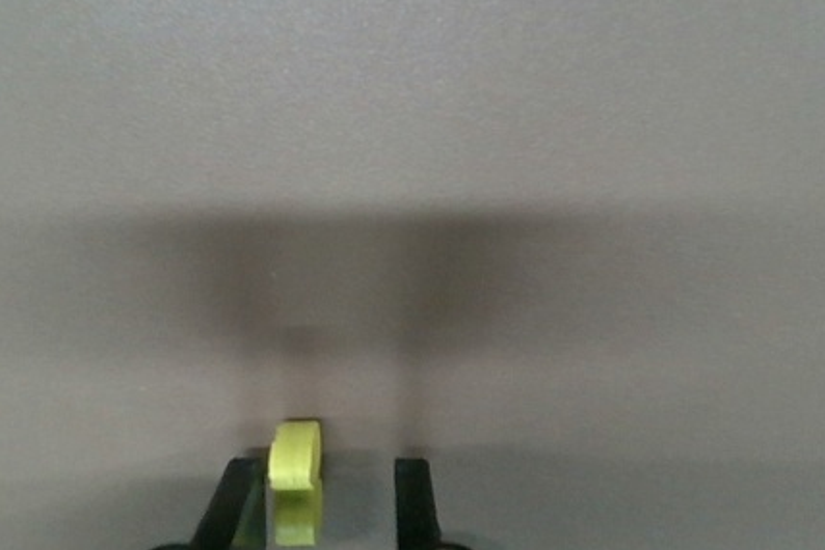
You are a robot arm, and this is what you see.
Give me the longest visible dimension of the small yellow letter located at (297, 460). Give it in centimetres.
2.5
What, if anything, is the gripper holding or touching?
The gripper's left finger seems to be touching or very near a small yellow object, but the right finger is clear of it, so it isn't gripped between them.
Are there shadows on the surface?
Yes, there are.
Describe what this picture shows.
A small yellow object sits between two dark gripper fingers over a plain grey surface with soft shadows on it.
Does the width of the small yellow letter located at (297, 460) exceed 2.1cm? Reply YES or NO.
NO
